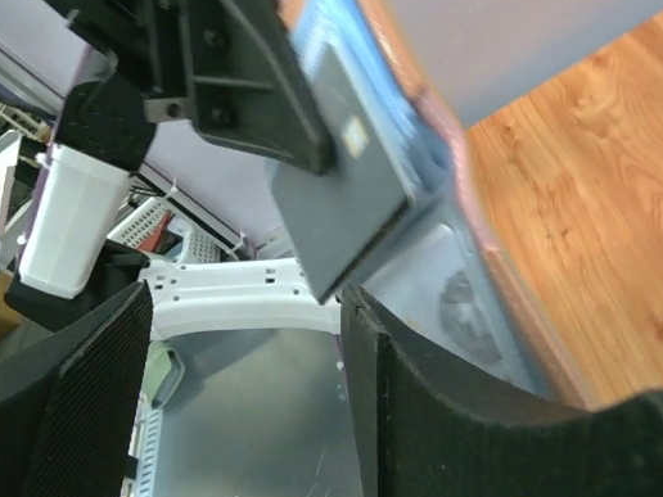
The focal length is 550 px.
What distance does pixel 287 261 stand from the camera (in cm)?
49.1

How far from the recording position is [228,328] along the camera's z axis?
49.8cm

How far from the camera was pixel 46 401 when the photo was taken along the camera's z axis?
7.6 cm

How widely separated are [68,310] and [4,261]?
0.104 m

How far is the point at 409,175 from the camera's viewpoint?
139 mm

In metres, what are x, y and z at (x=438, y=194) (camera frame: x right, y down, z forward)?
(0.026, -0.013, 0.139)

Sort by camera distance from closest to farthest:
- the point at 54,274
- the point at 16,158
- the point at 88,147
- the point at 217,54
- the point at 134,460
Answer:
the point at 217,54 → the point at 88,147 → the point at 54,274 → the point at 16,158 → the point at 134,460

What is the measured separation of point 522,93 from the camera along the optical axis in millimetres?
722

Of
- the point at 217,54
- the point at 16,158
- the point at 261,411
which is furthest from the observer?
the point at 261,411

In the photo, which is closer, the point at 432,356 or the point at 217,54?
the point at 432,356

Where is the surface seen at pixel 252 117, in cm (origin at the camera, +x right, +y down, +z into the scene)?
(-3.0, -4.9, 20.4)

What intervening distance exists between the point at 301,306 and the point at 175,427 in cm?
38.8

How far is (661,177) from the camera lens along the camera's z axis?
52.5 cm

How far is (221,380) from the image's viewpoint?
0.743 metres

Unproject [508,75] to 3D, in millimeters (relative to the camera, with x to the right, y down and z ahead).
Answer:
(216, -215, 702)

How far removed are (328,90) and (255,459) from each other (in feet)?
1.833

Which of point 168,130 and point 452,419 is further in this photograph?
point 168,130

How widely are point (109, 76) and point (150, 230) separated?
627 mm

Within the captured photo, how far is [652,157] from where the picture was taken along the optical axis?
1.776ft

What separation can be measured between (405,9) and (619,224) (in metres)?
0.323

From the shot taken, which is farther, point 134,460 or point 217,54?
point 134,460

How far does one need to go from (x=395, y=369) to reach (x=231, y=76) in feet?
0.487

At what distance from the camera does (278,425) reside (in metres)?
0.639
